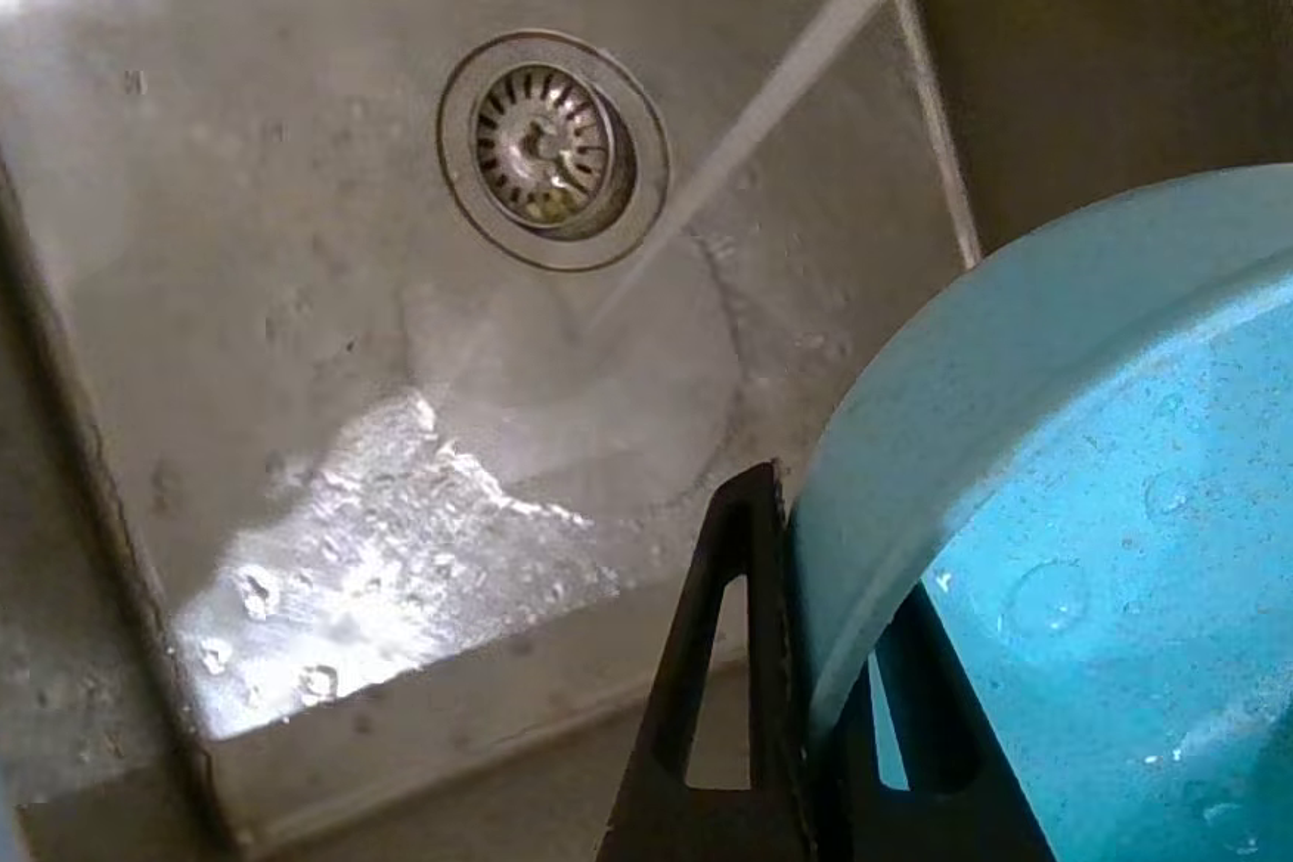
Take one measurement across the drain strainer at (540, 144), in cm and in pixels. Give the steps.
True size ~ 11.4 cm
Edge pixels: (447, 88), (656, 213)
Apparent size = sqrt((656 - 447)**2 + (213 - 88)**2) = 244 px
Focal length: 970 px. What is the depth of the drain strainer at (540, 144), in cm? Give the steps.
Distance from the camera = focal length * true size / apparent size = 970 * 11.4 / 244 = 45.3 cm
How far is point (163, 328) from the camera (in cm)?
39.4
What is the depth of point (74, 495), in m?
0.36
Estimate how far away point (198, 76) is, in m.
0.40
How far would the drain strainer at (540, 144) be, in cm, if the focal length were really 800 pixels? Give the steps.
Distance from the camera = focal length * true size / apparent size = 800 * 11.4 / 244 = 37.4 cm
